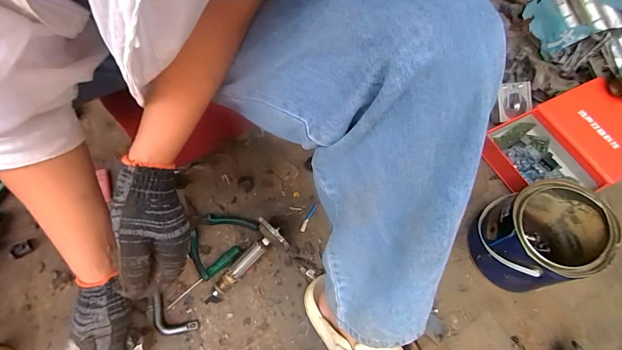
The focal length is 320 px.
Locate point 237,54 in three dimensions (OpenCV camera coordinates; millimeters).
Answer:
(-76, -125, 336)

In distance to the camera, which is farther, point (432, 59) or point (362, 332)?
point (362, 332)

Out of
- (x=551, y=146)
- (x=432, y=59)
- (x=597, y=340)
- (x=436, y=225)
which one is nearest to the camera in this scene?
(x=432, y=59)

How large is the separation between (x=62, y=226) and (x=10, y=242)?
374 mm

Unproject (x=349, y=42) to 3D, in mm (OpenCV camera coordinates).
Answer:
(28, -97, 236)

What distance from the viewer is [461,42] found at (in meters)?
0.21

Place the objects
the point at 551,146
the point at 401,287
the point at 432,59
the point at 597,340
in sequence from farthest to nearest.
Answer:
the point at 551,146 > the point at 597,340 > the point at 401,287 > the point at 432,59

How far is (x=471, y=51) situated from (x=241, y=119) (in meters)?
0.59

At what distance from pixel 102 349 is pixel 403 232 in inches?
13.88

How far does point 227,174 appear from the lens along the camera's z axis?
684 millimetres

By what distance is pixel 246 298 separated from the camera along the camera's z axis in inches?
21.82

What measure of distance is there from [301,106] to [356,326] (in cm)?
28.9

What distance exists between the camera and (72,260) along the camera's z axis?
353 millimetres

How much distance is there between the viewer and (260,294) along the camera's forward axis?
56.1 cm

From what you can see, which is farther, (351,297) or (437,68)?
(351,297)

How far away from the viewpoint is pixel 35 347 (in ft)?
1.65

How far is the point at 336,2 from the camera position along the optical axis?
245mm

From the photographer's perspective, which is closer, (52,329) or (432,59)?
(432,59)

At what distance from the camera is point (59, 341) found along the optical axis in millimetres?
513

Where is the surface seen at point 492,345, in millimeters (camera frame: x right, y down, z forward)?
(293, 274, 521)

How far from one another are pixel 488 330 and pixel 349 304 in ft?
0.91

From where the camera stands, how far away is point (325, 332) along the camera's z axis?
50.0cm

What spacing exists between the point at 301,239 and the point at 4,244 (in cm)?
53.4
